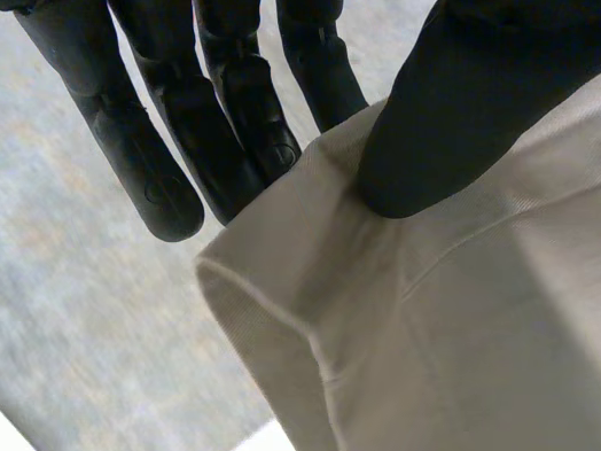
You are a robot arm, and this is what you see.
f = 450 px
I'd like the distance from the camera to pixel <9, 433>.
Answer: It's about 23.2 in away.
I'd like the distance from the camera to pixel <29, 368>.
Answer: It's about 23.8 in away.
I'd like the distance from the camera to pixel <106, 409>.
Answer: It's about 24.5 in away.
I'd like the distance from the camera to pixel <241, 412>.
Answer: It's about 25.7 in away.
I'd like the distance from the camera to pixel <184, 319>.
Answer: It's about 24.9 in away.
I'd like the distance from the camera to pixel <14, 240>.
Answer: It's about 23.3 in away.
